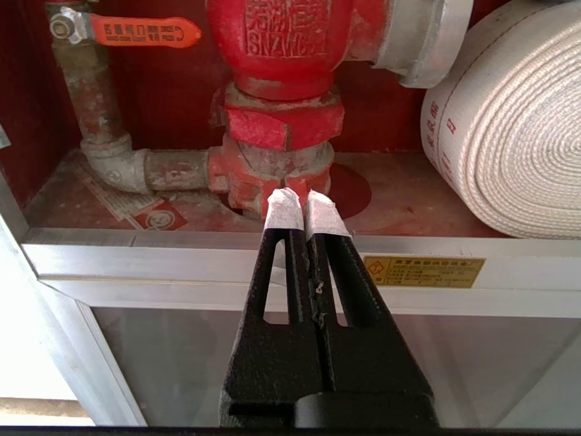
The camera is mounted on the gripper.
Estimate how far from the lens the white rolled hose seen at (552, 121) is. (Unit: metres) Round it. It's about 0.28 metres away.
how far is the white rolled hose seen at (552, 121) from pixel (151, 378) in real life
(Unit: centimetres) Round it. It comes to 45 centimetres.
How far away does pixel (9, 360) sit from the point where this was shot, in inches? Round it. About 33 inches.
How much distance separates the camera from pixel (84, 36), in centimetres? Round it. 26 centimetres from the camera.
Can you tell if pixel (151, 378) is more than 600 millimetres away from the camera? Nope
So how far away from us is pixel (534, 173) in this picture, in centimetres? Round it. Pixel (534, 173) sits about 30 centimetres away.
